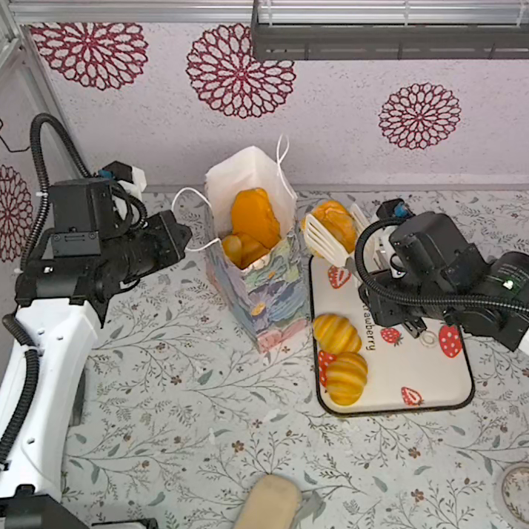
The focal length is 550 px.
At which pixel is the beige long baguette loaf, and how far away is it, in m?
(267, 511), 0.792 m
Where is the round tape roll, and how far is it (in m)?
(528, 497), 0.832 m
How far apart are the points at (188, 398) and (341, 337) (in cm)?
27.9
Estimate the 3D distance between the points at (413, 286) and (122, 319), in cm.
63.4
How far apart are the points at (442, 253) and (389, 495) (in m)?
0.476
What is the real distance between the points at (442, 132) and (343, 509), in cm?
76.7
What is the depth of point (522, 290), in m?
0.506
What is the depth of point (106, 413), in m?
0.913
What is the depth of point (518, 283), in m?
0.510
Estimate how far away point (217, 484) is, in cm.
84.5
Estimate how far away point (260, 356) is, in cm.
97.9
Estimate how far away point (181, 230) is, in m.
0.771
